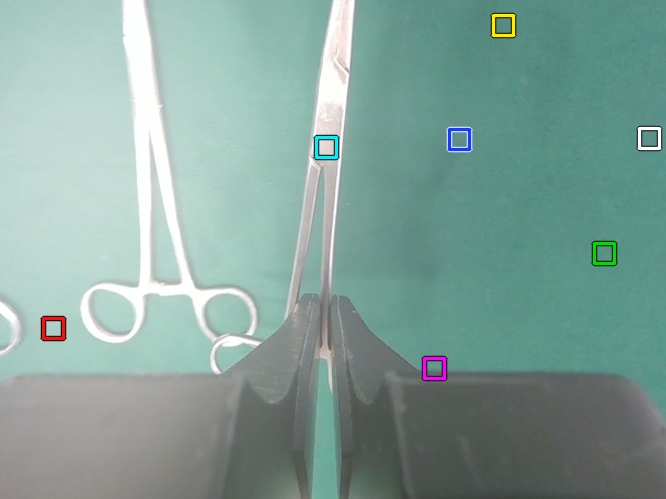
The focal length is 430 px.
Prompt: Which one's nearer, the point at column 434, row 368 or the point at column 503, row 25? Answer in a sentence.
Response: The point at column 434, row 368 and the point at column 503, row 25 differ in depth, and the closer of them is the point at column 503, row 25.

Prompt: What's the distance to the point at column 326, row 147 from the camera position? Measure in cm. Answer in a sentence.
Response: The point at column 326, row 147 is at a depth of 14.7 centimetres.

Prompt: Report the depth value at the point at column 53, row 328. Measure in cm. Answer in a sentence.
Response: Relative to the camera, the point at column 53, row 328 sits at a depth of 17.8 centimetres.

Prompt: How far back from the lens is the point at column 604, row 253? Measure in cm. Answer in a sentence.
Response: From the viewpoint of this photo, the point at column 604, row 253 is 17.6 centimetres away.

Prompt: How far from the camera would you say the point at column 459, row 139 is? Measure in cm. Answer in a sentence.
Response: Relative to the camera, the point at column 459, row 139 sits at a depth of 15.1 centimetres.

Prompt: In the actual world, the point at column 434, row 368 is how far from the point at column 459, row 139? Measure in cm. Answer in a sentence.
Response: The direct distance between the point at column 434, row 368 and the point at column 459, row 139 works out to 10.5 centimetres.

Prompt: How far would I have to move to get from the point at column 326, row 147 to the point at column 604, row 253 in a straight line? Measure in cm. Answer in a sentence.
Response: Measured in 3D, the distance from the point at column 326, row 147 to the point at column 604, row 253 is 12.2 centimetres.

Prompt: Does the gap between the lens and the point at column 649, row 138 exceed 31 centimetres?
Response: no

